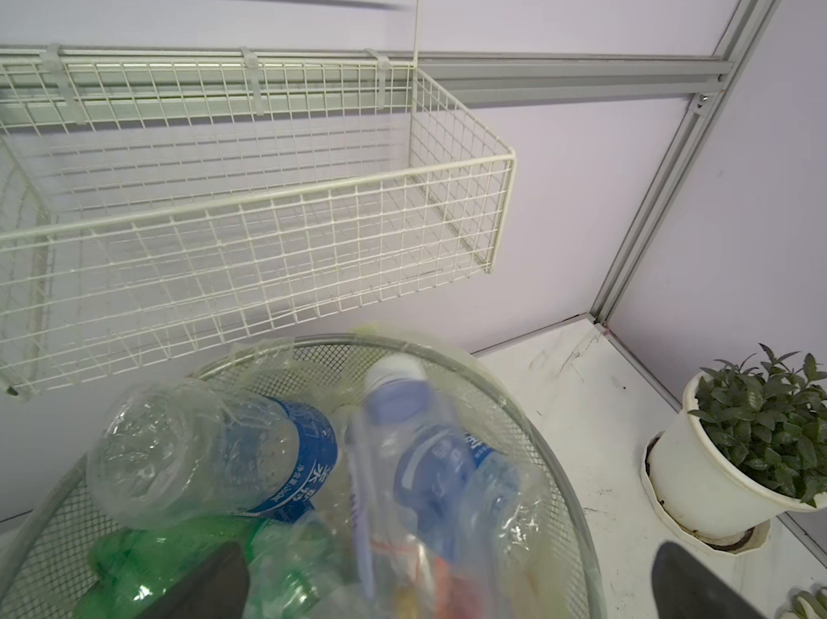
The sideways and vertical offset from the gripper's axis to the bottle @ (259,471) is 111 millimetres left and 83 millimetres down.
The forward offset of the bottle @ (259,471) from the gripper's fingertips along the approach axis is 117 millimetres.
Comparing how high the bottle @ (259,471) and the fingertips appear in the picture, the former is higher.
